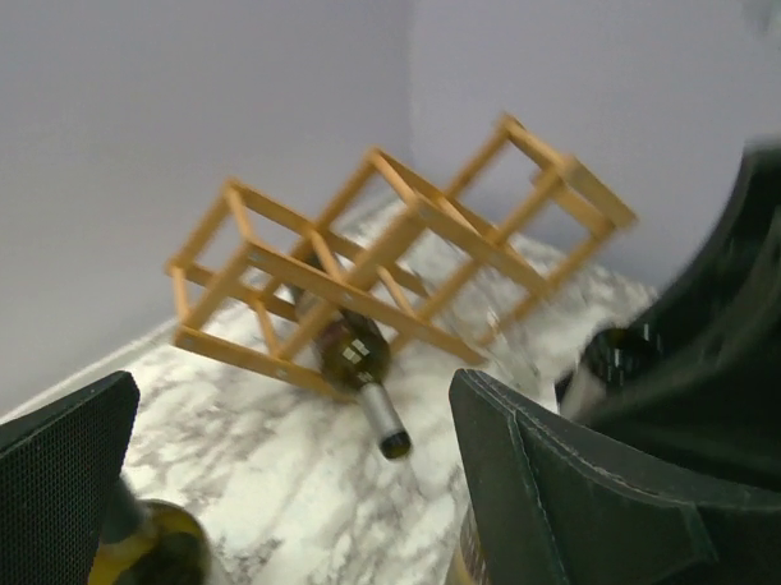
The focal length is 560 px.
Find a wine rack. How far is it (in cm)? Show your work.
Location: (568, 185)
Opposite edges: (176, 312), (627, 207)
Size in pixels = sqrt((627 - 176)^2 + (312 - 207)^2) = 463 px
Actual size ≈ 45.6 cm
Distance = focal length * actual size / size in pixels = 560 * 45.6 / 463 = 55.2 cm
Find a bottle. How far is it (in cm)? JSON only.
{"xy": [349, 341], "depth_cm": 54.7}
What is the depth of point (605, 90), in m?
0.678
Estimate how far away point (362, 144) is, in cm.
88.2
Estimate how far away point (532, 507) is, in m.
0.097
